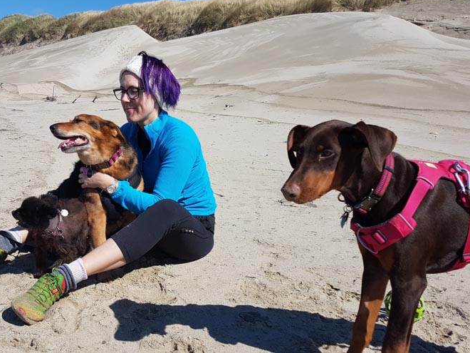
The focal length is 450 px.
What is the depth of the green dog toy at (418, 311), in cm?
277.9
